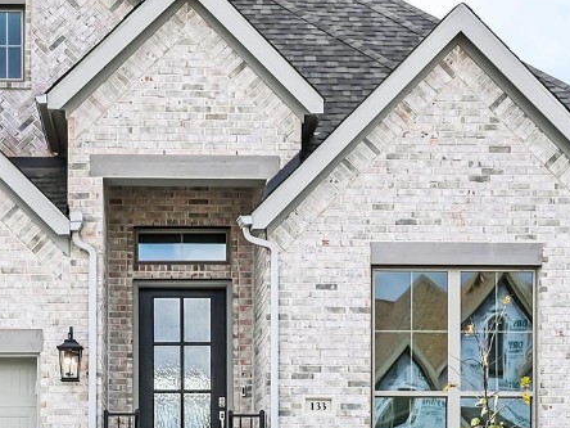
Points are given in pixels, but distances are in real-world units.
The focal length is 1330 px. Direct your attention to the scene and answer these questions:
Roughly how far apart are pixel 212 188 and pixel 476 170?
2.94 m

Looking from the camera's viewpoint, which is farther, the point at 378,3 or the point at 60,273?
the point at 378,3

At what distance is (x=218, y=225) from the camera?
1487 cm

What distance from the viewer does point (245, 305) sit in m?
14.7

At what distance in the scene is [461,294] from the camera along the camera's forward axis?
44.8 feet

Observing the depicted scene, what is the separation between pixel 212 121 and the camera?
1364cm

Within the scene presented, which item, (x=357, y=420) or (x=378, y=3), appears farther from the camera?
(x=378, y=3)

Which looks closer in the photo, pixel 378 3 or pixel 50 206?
pixel 50 206

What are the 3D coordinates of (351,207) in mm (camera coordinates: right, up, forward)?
(661, 63, 13490)

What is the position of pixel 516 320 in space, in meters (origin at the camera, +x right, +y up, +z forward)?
(2.35, -1.09, 13.72)

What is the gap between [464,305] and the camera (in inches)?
537

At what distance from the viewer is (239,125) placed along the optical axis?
1365cm

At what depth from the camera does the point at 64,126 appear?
562 inches

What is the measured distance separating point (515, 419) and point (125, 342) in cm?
427

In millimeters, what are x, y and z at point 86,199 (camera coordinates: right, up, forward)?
(-2017, 144, 13418)

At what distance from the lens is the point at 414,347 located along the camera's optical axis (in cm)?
1351

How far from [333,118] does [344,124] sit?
4.37ft

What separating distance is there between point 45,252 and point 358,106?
3.50 meters

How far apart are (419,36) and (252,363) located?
5.08m

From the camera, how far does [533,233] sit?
1369cm

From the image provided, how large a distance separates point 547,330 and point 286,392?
2728mm
